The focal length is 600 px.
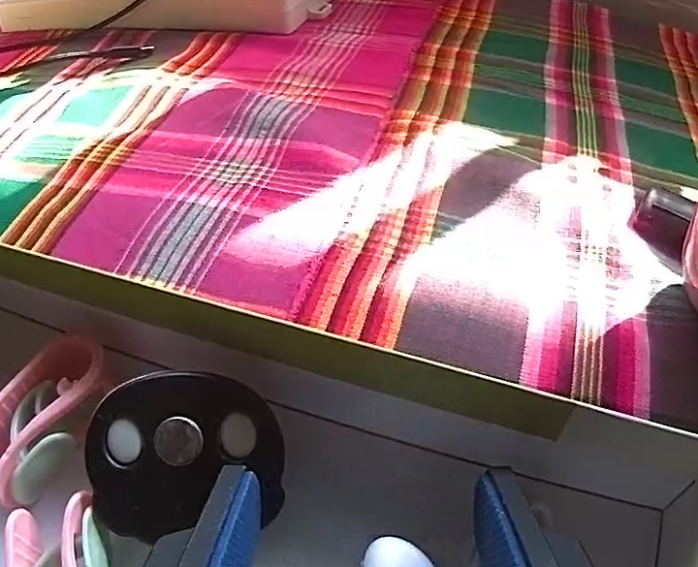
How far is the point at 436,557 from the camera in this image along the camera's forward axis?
0.408 ft

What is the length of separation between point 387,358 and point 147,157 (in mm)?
160

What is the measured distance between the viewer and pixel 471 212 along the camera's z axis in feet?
0.677

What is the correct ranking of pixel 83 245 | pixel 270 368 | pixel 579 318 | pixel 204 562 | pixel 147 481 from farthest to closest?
pixel 83 245 > pixel 579 318 > pixel 270 368 > pixel 147 481 > pixel 204 562

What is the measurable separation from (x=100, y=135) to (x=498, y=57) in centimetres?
20.4

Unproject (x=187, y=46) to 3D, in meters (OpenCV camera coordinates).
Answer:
(-0.091, -0.135, 0.310)

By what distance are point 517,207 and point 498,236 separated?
19mm

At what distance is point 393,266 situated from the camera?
18.9 centimetres

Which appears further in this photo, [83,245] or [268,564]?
[83,245]

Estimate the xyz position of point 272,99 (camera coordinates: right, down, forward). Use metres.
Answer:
(-0.033, -0.081, 0.253)

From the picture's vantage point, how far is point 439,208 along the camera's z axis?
20.8 cm

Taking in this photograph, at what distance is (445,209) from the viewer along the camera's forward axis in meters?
0.208

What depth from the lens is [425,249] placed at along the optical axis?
0.636 ft

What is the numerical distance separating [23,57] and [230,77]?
0.175m

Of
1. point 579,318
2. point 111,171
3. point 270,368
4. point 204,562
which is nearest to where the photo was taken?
point 204,562

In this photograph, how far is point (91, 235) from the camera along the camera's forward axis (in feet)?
0.665

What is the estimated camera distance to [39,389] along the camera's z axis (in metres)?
0.142

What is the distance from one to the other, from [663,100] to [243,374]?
0.853 feet

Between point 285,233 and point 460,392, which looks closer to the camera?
point 460,392

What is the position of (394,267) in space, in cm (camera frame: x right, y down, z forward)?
(1.4, -0.5, 18.9)

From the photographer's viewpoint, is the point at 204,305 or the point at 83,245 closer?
the point at 204,305

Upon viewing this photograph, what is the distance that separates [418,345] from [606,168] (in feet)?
0.407

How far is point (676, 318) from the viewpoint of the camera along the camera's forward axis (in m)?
0.172
